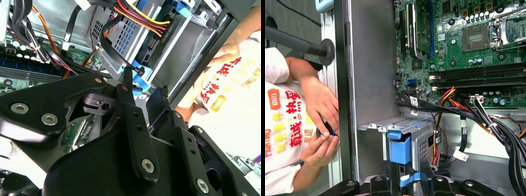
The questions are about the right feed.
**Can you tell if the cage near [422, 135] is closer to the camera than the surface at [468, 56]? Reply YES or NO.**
YES

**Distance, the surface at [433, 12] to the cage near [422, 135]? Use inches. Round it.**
9 in

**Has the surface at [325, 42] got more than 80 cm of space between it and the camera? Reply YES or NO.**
NO

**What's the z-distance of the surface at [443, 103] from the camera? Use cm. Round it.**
25 cm

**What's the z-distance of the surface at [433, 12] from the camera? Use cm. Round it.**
31 cm

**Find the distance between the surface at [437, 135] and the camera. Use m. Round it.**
0.28 m

